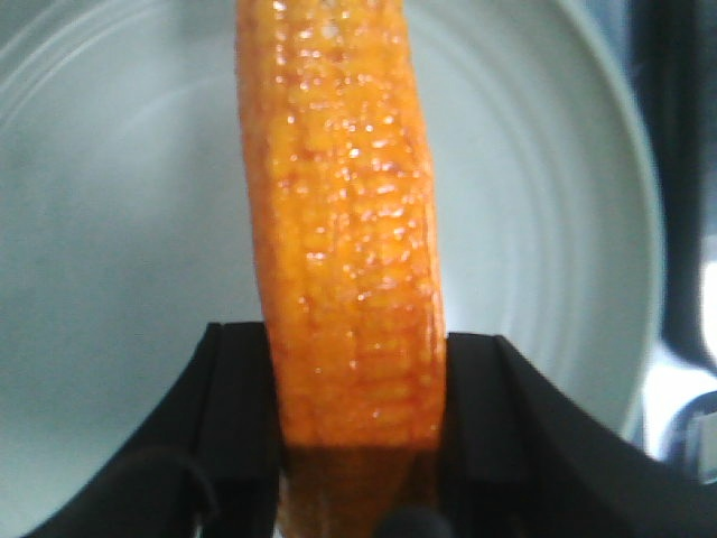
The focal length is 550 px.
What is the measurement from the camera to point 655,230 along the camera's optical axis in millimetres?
150

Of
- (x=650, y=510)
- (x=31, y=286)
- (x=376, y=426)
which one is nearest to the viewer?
(x=650, y=510)

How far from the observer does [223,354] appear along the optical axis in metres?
0.098

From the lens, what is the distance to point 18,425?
0.138m

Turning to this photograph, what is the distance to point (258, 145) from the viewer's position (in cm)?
8.9

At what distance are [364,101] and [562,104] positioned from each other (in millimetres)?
82

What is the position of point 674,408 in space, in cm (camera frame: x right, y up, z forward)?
(9.6, -5.0, 16.9)

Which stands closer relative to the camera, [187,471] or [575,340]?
[187,471]

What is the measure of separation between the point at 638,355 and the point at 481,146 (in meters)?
0.075

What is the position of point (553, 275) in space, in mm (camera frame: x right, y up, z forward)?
(57, -9, 160)

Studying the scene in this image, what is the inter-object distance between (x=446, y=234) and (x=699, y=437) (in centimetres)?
10.1

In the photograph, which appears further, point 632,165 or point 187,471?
point 632,165

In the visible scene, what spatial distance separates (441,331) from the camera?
9.5 cm

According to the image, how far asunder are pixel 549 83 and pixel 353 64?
8.0 centimetres

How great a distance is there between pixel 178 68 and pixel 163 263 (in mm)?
50

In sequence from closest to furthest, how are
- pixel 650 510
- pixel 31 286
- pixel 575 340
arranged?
pixel 650 510, pixel 31 286, pixel 575 340

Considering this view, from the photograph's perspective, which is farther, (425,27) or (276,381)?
(425,27)

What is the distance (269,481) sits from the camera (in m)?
0.078

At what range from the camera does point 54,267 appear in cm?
13.8

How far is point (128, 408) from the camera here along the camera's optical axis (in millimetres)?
144

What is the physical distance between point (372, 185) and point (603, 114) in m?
0.090

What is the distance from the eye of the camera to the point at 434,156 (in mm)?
159

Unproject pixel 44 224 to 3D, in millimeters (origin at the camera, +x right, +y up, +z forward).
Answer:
(-77, 5, 136)
